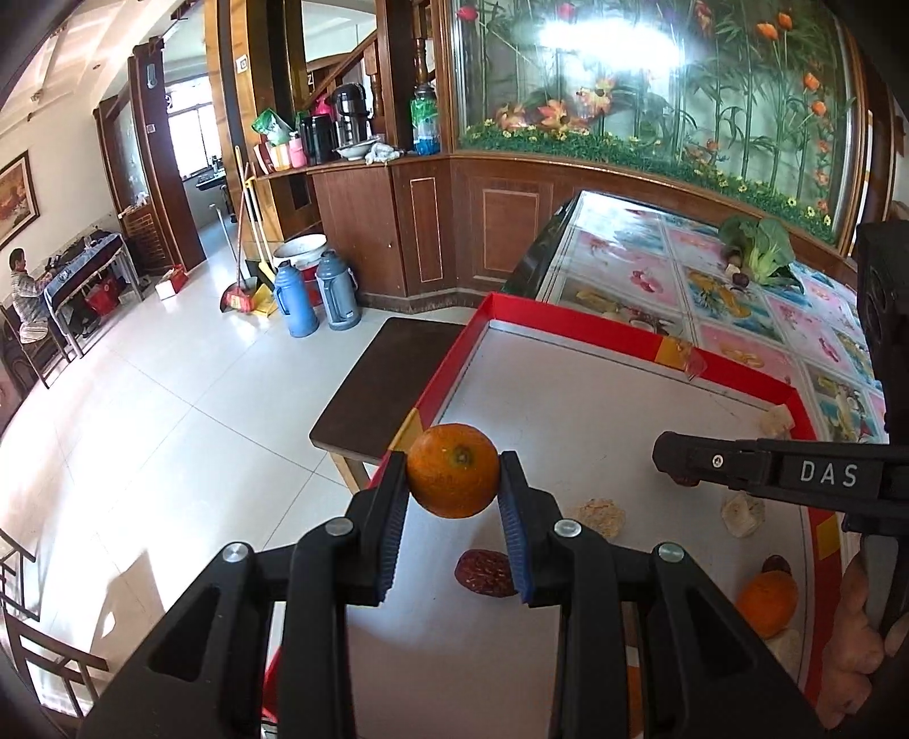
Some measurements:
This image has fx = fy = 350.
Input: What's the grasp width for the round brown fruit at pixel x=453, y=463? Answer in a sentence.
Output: From the image, the width of the round brown fruit at pixel x=453, y=463 is estimated at 1.2 inches.
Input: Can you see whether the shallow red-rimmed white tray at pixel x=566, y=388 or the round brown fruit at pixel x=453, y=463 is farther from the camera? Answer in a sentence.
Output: Between the shallow red-rimmed white tray at pixel x=566, y=388 and the round brown fruit at pixel x=453, y=463, the one lying at greater depth is the shallow red-rimmed white tray.
